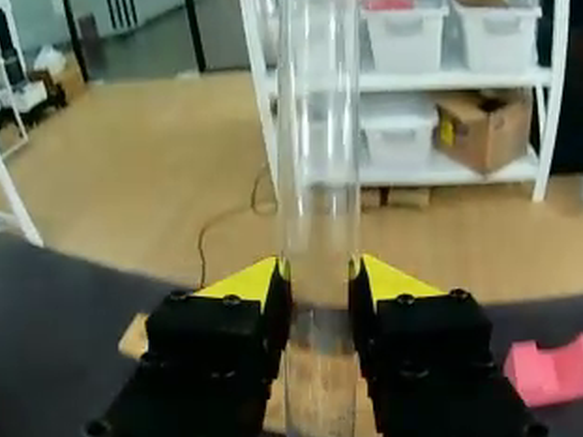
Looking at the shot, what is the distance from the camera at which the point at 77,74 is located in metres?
3.50

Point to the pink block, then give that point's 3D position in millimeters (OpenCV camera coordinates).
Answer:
(557, 366), at (210, 141, 262)

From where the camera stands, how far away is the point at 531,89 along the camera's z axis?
54.23 inches

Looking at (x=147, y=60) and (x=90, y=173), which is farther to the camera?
(x=147, y=60)

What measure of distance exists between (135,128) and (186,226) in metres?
1.32

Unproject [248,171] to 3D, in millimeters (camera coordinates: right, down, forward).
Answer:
(-227, -243, 2076)

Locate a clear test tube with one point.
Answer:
(317, 241)

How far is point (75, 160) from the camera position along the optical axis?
2.46 metres

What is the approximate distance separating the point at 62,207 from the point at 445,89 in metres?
2.09

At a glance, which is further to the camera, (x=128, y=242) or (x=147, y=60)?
(x=147, y=60)

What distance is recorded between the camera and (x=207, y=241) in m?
1.71

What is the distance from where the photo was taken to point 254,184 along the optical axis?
6.491ft

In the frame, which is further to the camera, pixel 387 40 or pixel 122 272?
pixel 387 40

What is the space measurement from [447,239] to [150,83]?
10.098 ft

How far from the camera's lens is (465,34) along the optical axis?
1.12 metres

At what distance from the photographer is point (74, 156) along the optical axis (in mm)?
2500

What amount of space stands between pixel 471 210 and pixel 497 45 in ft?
2.26

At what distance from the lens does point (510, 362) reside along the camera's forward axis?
0.27 m

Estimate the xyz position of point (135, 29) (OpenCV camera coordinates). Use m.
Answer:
(-1.553, -1.718, 3.294)
